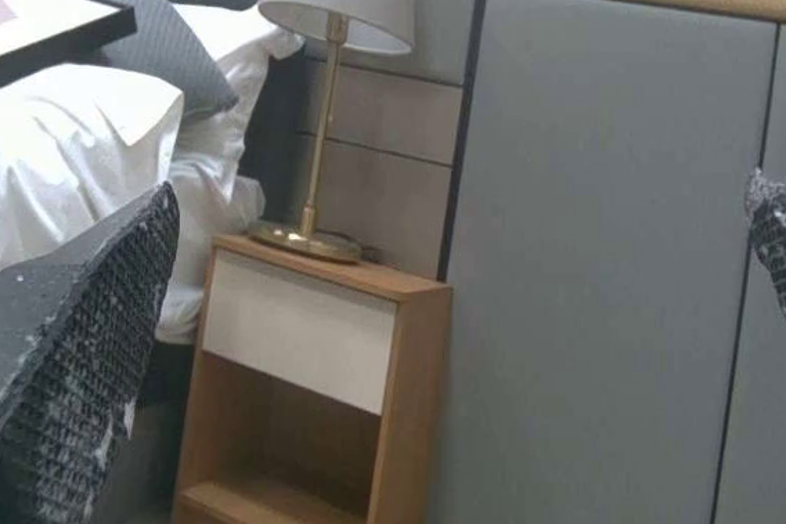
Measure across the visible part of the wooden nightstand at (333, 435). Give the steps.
Real size: about 47.9 cm
Endpoints: (188, 411), (433, 452)
Apparent size = sqrt((433 - 188)^2 + (452 - 411)^2) = 248 px
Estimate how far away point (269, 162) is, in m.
1.527
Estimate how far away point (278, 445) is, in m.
1.485
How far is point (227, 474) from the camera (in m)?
1.355
